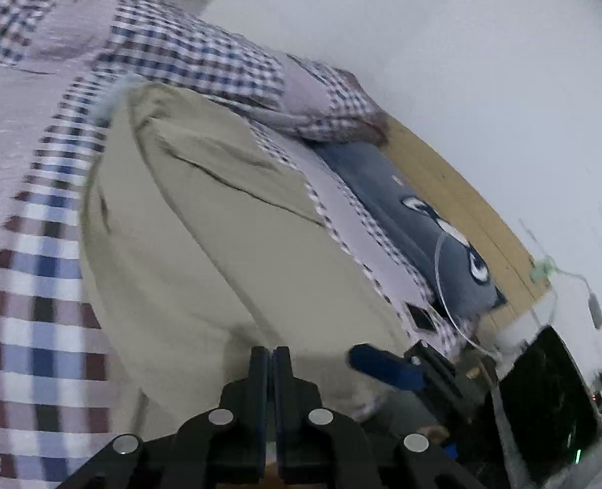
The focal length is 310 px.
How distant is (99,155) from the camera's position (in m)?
0.40

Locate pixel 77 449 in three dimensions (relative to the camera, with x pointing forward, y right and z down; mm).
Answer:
(158, -181, 166)

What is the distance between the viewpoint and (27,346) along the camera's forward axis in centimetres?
16.0

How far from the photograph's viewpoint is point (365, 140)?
1384 millimetres

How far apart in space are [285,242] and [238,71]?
670 mm

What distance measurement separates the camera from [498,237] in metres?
1.06

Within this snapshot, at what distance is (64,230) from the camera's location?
0.25 metres

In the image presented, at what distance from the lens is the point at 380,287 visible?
0.69 m

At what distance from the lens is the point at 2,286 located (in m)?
0.17

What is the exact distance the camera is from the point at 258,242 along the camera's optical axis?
0.48 m

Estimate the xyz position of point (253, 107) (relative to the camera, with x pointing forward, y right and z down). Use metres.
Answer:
(0.973, -0.151, -0.474)

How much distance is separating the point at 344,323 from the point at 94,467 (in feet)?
1.48

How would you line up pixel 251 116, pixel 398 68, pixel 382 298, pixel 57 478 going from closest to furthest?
pixel 57 478
pixel 382 298
pixel 251 116
pixel 398 68

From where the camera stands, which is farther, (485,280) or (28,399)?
(485,280)

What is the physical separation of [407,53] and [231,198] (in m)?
1.65

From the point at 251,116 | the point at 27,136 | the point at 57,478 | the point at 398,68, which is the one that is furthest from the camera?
the point at 398,68

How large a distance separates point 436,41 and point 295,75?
3.351 feet

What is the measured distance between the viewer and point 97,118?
45.3cm

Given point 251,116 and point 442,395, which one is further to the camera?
point 251,116

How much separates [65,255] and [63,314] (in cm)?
6.4

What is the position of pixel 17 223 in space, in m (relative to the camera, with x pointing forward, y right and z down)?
(0.210, -0.281, -0.032)

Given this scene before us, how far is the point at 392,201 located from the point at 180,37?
918mm

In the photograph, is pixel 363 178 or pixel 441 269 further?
pixel 363 178
